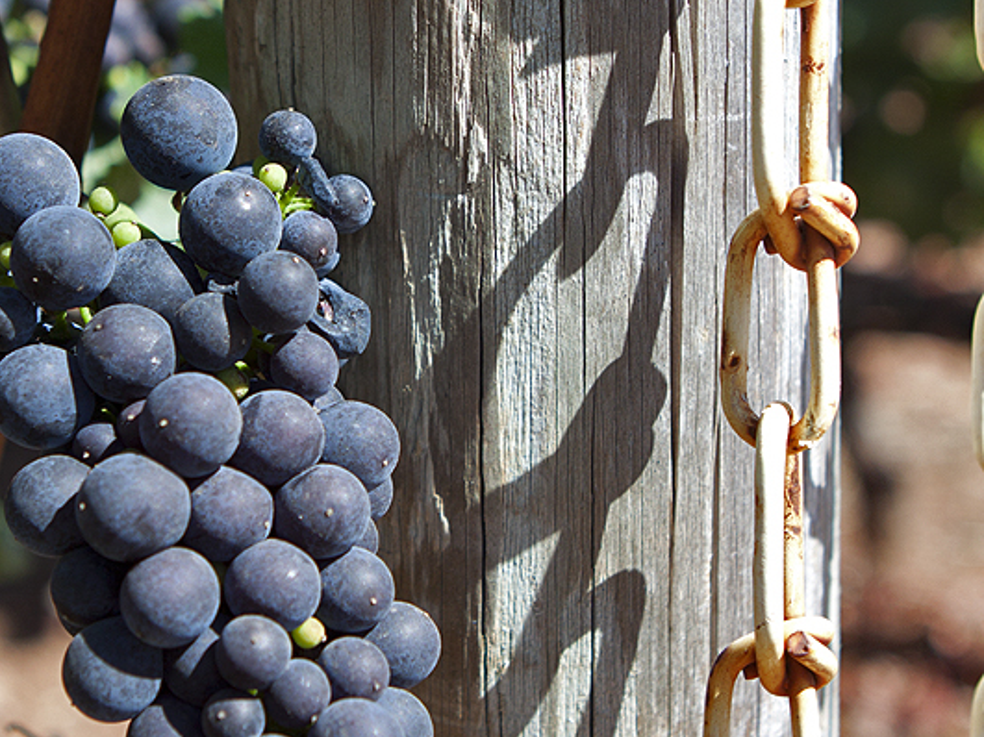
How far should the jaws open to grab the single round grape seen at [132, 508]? ~14 millimetres
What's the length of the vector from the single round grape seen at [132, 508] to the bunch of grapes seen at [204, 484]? ~12 millimetres
